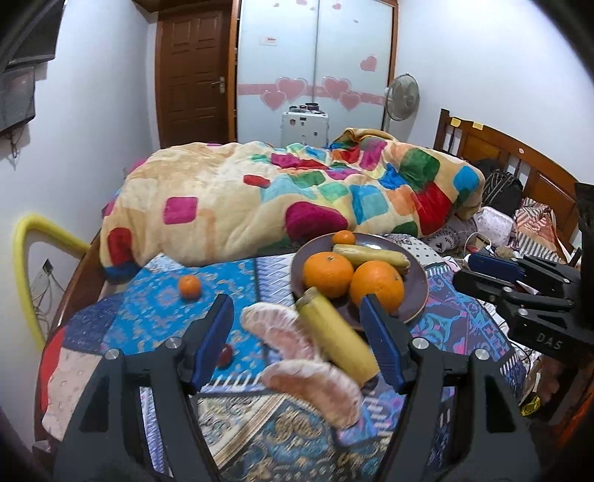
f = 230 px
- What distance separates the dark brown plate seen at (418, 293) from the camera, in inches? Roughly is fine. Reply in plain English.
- From where the picture was taken, the dark brown plate seen at (418, 293) is about 11 in away.
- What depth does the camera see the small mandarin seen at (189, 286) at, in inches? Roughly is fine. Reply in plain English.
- Along the camera's viewing axis, the small mandarin seen at (189, 286) is 11 in out.
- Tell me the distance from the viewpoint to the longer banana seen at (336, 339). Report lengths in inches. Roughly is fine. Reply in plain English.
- Measured from the camera, the longer banana seen at (336, 339) is 8 in away.
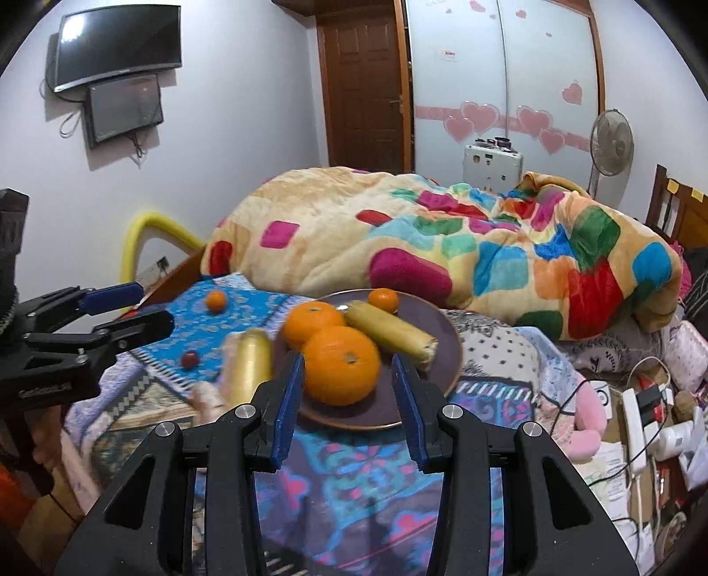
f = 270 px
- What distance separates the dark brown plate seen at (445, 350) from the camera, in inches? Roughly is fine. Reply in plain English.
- From where the picture was taken, the dark brown plate seen at (445, 350) is about 10 in away.
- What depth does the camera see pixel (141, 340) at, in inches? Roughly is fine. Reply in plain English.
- Along the camera's viewing axis, pixel (141, 340) is 5 in out.
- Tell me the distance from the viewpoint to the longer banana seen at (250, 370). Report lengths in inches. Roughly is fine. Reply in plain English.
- Measured from the camera, the longer banana seen at (250, 370) is 9 in away.
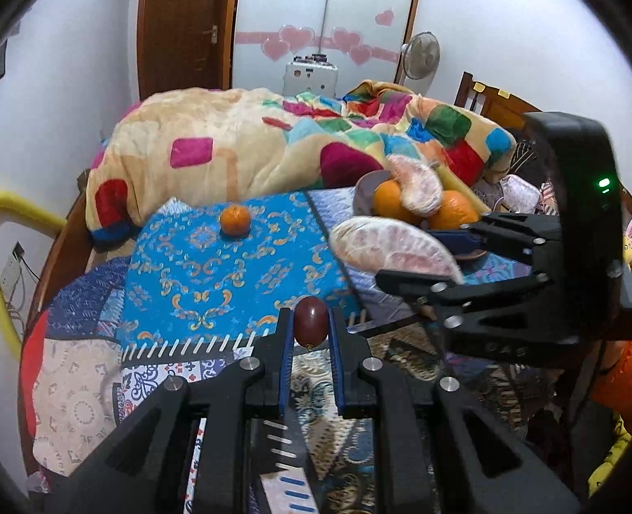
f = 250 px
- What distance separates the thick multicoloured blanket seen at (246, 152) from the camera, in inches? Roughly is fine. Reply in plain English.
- From where the picture was taken, the thick multicoloured blanket seen at (246, 152) is about 18 in away.
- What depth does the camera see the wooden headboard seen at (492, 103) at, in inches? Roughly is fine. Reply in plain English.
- Along the camera's viewing axis, the wooden headboard seen at (492, 103) is 42 in out.
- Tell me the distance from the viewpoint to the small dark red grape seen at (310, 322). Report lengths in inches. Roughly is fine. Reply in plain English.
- Measured from the camera, the small dark red grape seen at (310, 322) is 5 in away.
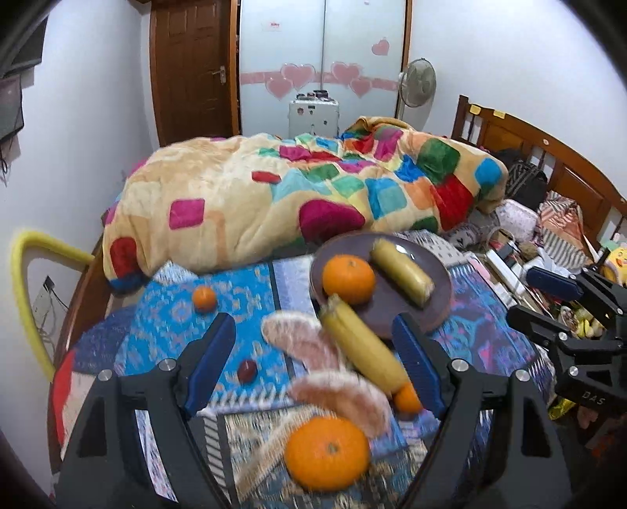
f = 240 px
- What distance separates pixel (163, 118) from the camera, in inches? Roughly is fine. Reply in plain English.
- From where the picture was taken, pixel (163, 118) is about 75 in away.
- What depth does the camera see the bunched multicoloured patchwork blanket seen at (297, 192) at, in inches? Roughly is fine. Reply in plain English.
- Along the camera's viewing axis, the bunched multicoloured patchwork blanket seen at (297, 192) is 20 in out.
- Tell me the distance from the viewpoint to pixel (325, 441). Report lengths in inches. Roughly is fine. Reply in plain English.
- Measured from the camera, pixel (325, 441) is 5 in away.
